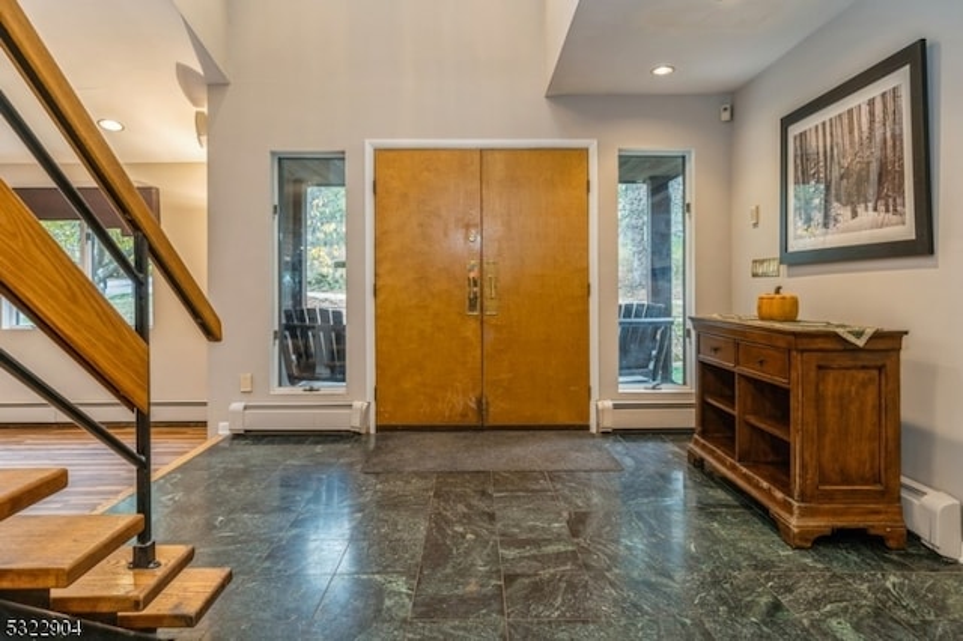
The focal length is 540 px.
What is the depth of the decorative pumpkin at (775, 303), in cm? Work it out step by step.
Edge pixels: (757, 303), (799, 303)
True size ≈ 21.5 cm
Apparent size = 799 - 757 = 42 px
Depth = focal length * true size / apparent size = 540 * 21.5 / 42 = 276.4 cm
